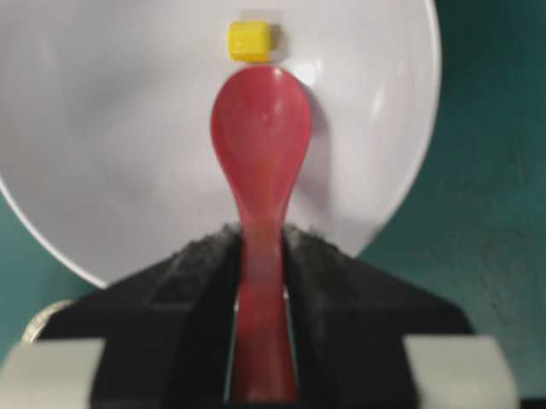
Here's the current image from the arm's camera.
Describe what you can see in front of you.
A red spoon-like tool extends up from the black gripper parts at the bottom of the view. Its rounded tip is next to a small yellow block on a round white dish. The dish sits on a dark green surface.
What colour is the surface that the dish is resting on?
Dark green
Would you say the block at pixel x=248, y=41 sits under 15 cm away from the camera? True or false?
false
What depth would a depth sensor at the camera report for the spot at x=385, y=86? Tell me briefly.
The depth of the spot at x=385, y=86 is 19.1 cm.
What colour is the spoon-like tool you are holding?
Red
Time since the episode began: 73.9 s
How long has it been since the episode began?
It has been 73.9 seconds since the episode began.
